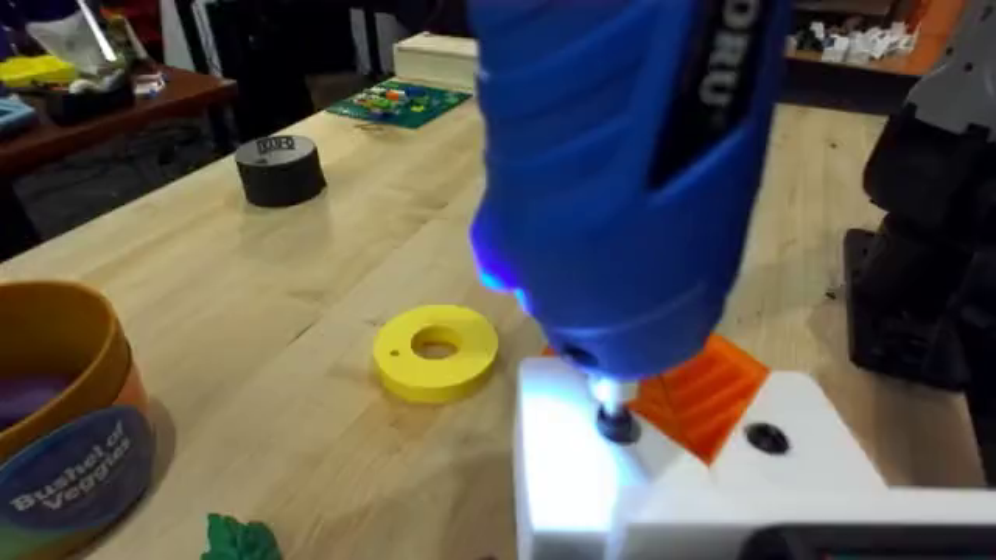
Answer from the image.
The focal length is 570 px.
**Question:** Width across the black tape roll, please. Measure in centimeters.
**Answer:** I'd put it at 8.4 centimeters.

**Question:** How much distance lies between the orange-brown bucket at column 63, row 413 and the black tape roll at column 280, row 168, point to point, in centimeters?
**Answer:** approx 38.4 centimeters

